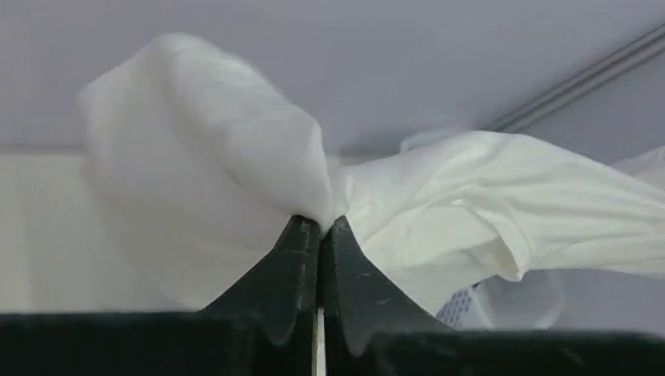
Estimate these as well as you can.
Can you tell if the surface at [567, 33] is closer to the camera than the surface at [341, 155]? Write 1 for yes and 0 for no.
1
Between the surface at [636, 281] and the surface at [341, 155], how far is it? No need to be exact.
I'd say 0.50 m.
From where this photo was taken, how far away is the surface at [557, 12]? No need to be exact.
The camera is 0.64 m from the surface at [557, 12].
Quick check: how far is the surface at [510, 79] from the surface at [557, 12]? No need to be exact.
The distance is about 0.18 m.
The surface at [64, 114]: more than 1.1 m from the lens or not? Write 1 for yes and 0 for no.
0
What's the depth to the surface at [510, 79]? No need to be exact.
Estimated at 0.81 m.
How far back from the lens is the surface at [446, 98]? No need to be exact.
Its depth is about 0.80 m.
